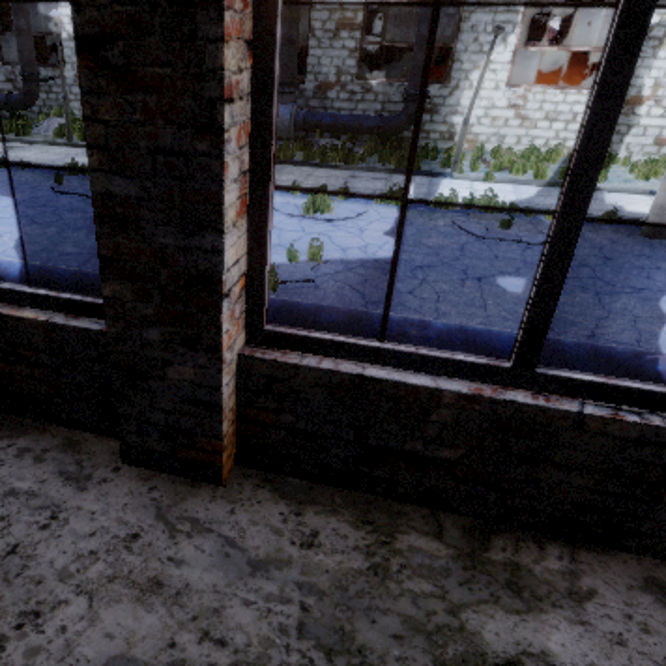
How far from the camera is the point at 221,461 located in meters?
2.98

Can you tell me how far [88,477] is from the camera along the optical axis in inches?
117

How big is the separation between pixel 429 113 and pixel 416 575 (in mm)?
20027

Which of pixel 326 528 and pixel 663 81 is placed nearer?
pixel 326 528

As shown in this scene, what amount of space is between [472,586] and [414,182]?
47.5 feet

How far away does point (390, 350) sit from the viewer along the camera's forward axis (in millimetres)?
2918

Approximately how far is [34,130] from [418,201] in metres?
14.2

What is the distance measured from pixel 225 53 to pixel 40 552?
2201mm

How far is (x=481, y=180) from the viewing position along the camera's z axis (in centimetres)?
1678

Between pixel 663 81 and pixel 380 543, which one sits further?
pixel 663 81

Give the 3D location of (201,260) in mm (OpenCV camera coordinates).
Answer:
(-575, -295, 2556)

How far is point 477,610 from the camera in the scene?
2530 millimetres

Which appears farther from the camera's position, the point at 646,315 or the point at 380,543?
the point at 646,315

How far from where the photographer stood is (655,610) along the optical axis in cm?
267

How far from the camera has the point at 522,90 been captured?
2030 cm

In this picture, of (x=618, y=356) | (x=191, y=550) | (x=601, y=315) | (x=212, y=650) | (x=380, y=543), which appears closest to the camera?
(x=212, y=650)

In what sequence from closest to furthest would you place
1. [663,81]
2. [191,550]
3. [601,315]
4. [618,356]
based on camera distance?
[191,550]
[618,356]
[601,315]
[663,81]

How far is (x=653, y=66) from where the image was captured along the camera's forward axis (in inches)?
772

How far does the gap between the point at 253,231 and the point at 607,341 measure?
664 cm

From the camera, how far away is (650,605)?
270 cm

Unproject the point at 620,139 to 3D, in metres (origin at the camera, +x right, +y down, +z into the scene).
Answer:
(8.19, -5.47, 20.39)

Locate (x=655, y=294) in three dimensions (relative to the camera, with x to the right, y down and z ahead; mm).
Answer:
(4660, -454, 9983)

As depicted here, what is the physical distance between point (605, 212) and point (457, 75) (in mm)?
8788
